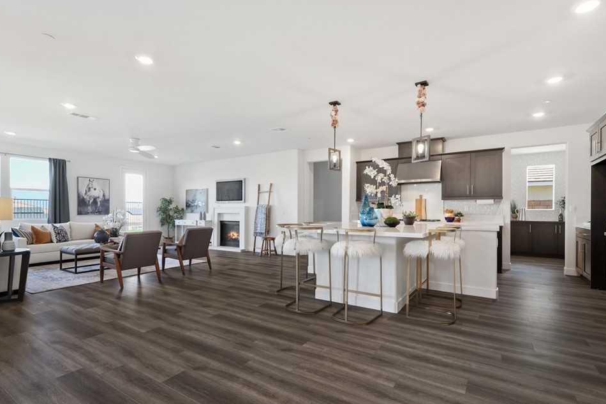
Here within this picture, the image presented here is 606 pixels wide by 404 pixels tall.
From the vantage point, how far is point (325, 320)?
3.25 meters

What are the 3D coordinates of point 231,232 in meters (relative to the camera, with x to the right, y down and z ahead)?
(-2.09, 0.90, 9.17)

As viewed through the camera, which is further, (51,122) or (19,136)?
(19,136)

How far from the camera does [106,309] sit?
355 cm

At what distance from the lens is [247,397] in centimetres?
191

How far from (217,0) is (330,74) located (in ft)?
5.08

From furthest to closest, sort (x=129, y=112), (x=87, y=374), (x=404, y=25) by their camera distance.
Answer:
(x=129, y=112) → (x=404, y=25) → (x=87, y=374)

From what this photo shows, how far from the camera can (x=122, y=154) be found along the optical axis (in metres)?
8.40

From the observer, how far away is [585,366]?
7.55 ft

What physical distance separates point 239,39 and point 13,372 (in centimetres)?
308

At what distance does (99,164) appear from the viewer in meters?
8.66

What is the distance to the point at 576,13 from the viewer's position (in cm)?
244

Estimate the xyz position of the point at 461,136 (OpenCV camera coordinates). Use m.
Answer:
(3.24, -1.33, 6.51)

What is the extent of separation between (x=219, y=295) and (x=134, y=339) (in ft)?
4.69

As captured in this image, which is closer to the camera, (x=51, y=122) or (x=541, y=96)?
(x=541, y=96)

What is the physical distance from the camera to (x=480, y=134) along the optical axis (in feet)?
20.7

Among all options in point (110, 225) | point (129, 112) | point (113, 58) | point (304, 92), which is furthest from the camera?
point (110, 225)

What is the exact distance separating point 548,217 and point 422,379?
8166 mm

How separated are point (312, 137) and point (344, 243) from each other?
381 centimetres

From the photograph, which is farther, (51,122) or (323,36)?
(51,122)

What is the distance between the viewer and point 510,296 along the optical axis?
13.7ft

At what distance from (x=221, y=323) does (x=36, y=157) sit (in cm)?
746

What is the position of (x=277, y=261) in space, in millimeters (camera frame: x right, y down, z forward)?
(-564, 1321, 6967)
